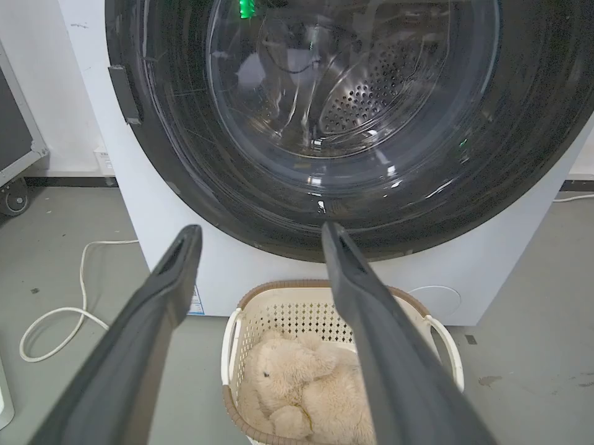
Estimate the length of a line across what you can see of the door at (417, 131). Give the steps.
Real size ≈ 47.6 cm
Edge pixels: (133, 131), (581, 131)
Apparent size = 581 − 133 = 448 px
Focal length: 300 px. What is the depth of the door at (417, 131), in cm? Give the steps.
Depth = focal length × real size / apparent size = 300 × 47.6 / 448 = 31.9 cm
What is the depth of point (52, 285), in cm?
74.9
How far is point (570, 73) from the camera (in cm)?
26.7
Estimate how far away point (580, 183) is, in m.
0.93
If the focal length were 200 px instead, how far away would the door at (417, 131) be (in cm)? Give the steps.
Depth = focal length × real size / apparent size = 200 × 47.6 / 448 = 21.2 cm
